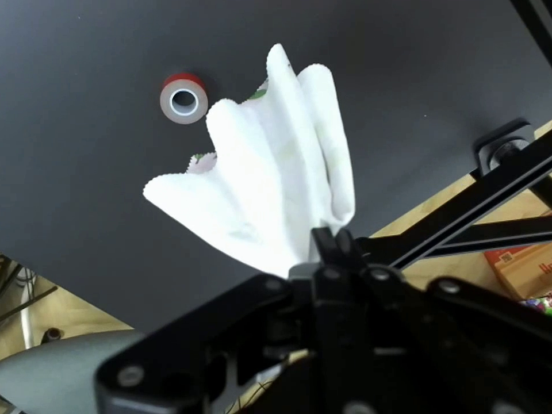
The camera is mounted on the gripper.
Say whether the cloth at (268, 172) is located less than 350 mm from the camera that shot this. True or false?
=> true
Checking: how far is point (127, 186) from my camera right now?
=> 540 mm
distance from camera to point (455, 301)?
=> 117 mm
